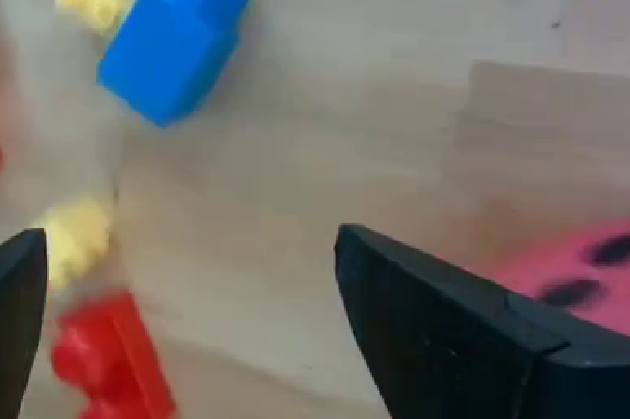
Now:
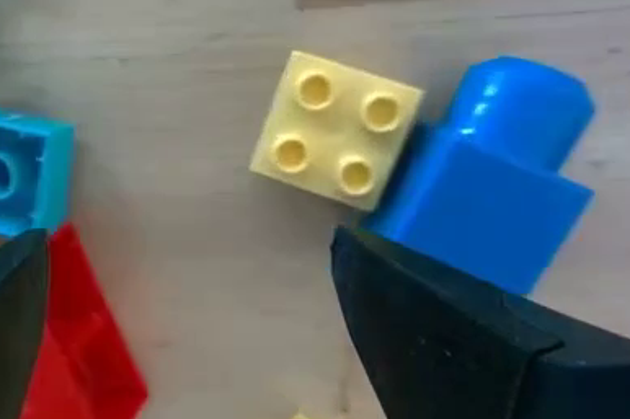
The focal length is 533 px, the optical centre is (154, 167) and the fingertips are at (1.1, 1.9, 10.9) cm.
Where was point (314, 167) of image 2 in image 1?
[85, 5]
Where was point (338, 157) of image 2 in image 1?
[97, 0]
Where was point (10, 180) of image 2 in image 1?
out of view
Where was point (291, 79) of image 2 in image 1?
out of view
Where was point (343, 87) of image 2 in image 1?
out of view
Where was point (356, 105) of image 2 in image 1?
out of view
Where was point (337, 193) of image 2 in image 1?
[95, 24]
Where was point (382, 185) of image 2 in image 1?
[119, 23]
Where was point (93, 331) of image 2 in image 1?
out of view
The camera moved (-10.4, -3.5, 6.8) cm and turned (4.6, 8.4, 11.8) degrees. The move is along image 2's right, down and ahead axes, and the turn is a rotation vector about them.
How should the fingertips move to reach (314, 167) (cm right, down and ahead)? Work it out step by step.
Match in image 1: (85, 5)
Lens distortion: small
Corrected for the turn = (85, 5) rotated by (-4.6, -8.4, -11.8) degrees = (-22, 72)
Disparity in x = -22 - 314 = -336 px
Pixels from centre = -22 - 154 = -176 px
Depth = (focal length * move right - pixels from centre * move ahead) / disparity = (533 * (-10.4) - (-176) * 6.8) / (-336) = (-5543.2 - (-1196.8)) / (-336) = -4346.4 / (-336) = 12.9 cm
Right of the camera = (x - centre x) * depth / focal length = (314 - 154) * 12.9 / 533 = 3.9 cm
Down from the camera = (y - centre y) * depth / focal length = (167 - 167) * 12.9 / 533 = 0.0 cm
From the fingertips = (right, down, depth) - fingertips = (3.9, 0.0, 12.9) - (1.1, 1.9, 10.9) = (2.8, -1.9, 2.0) cm
Is that point where the fingertips would close? no
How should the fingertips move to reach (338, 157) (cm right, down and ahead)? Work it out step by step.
Match in image 1: (97, 0)
Lens distortion: small
Corrected for the turn = (97, 0) rotated by (-4.6, -8.4, -11.8) degrees = (-11, 65)
Disparity in x = -11 - 338 = -349 px
Pixels from centre = -11 - 154 = -165 px
Depth = (focal length * move right - pixels from centre * move ahead) / disparity = (533 * (-10.4) - (-165) * 6.8) / (-349) = (-5543.2 - (-1122)) / (-349) = -4421.2 / (-349) = 12.7 cm
Right of the camera = (x - centre x) * depth / focal length = (338 - 154) * 12.7 / 533 = 4.4 cm
Down from the camera = (y - centre y) * depth / focal length = (157 - 167) * 12.7 / 533 = -0.2 cm
From the fingertips = (right, down, depth) - fingertips = (4.4, -0.2, 12.7) - (1.1, 1.9, 10.9) = (3.3, -2.1, 1.8) cm
Is that point where the fingertips would close? no
